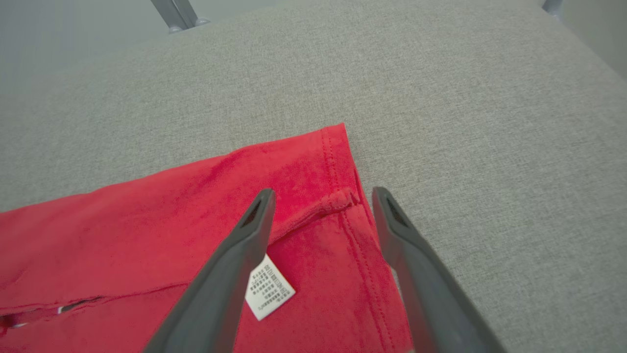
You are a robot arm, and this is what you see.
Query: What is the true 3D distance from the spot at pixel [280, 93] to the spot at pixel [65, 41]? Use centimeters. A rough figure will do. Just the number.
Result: 67
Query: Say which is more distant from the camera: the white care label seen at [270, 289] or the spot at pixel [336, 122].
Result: spot at pixel [336, 122]
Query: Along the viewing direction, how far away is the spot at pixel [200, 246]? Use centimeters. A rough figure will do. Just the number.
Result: 16
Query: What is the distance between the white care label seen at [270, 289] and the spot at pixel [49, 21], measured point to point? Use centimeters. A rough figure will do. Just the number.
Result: 76
